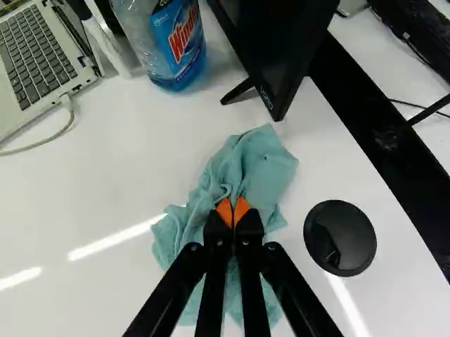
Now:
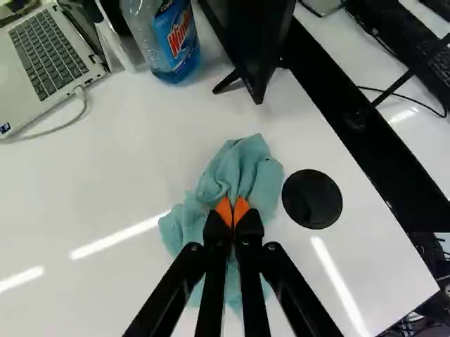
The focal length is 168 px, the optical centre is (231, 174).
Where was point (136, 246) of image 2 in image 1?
[127, 292]
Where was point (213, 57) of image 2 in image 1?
[222, 62]
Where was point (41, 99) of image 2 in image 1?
[23, 108]
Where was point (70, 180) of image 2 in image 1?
[52, 207]
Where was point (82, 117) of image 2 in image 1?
[69, 129]
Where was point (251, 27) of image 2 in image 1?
[278, 28]
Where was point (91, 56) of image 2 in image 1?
[80, 58]
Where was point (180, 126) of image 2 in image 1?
[182, 143]
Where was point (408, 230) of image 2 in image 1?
[447, 273]
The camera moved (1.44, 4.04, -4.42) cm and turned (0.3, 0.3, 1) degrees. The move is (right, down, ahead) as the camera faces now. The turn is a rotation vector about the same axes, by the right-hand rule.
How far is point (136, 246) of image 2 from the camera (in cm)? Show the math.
Match in image 1: (127, 292)
Lens distortion: small
Corrected for the turn = (127, 292) rotated by (-0.3, -0.3, -1) degrees = (127, 296)
Disparity in y = 296 - 246 = 50 px
Pixels from centre = 296 - 174 = 122 px
Depth = (focal length * move down - pixels from centre * move ahead) / disparity = (168 * 4.04 - 122 * (-4.42)) / 50 = (678.72 - (-539.24)) / 50 = 1217.96 / 50 = 24.4 cm
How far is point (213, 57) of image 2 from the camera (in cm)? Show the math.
Match in image 1: (222, 62)
Lens distortion: small
Corrected for the turn = (222, 62) rotated by (-0.3, -0.3, -1) degrees = (219, 63)
Disparity in x = 219 - 213 = 6 px, too small to triangulate
Estimated depth: about 33.6 cm
